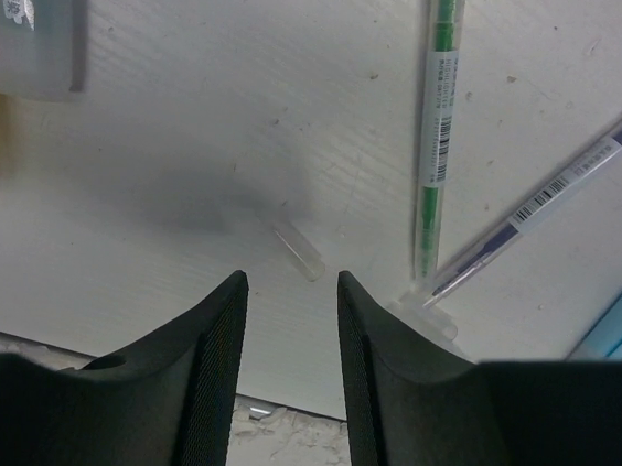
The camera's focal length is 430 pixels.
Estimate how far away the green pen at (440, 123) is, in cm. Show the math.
Real span: about 1.0 cm
Edges: (421, 122), (451, 125)
Span in pixels = sqrt((451 - 421)^2 + (125 - 122)^2) = 30 px
Depth = focal length * real span / span in pixels = 430 * 1.0 / 30 = 14.3 cm
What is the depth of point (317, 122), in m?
0.148
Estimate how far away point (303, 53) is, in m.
0.136
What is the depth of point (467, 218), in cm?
17.9
